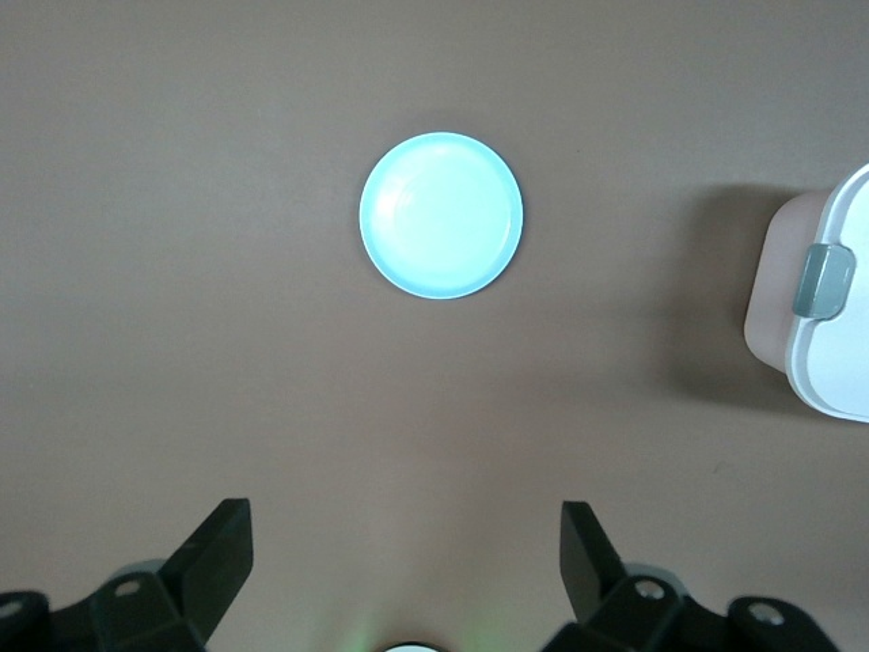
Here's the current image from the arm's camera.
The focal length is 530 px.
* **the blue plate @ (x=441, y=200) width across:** 18.4 cm
